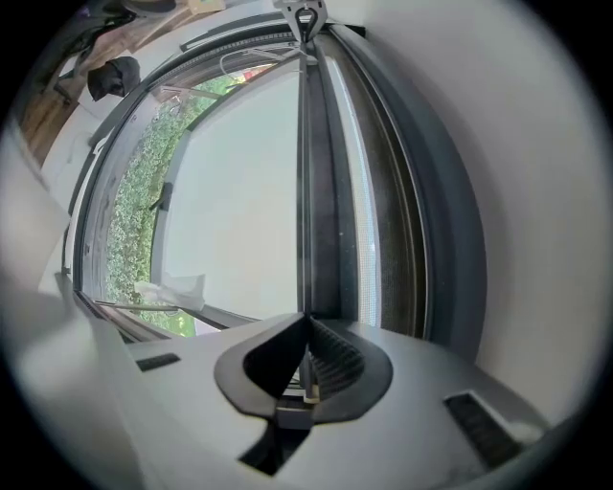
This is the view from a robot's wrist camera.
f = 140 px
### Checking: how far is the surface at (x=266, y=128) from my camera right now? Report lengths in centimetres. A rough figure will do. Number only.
31

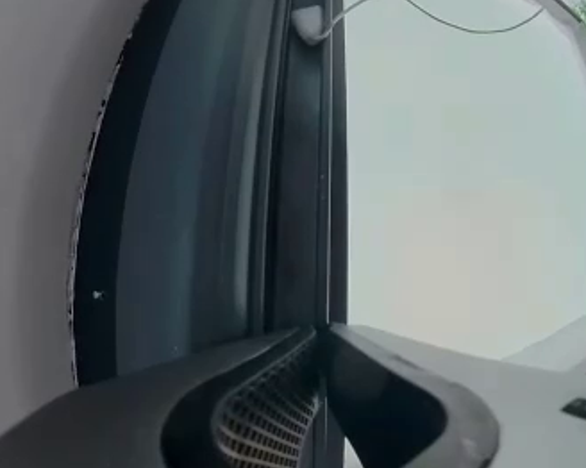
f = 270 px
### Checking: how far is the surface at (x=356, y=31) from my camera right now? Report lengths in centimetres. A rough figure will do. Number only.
25

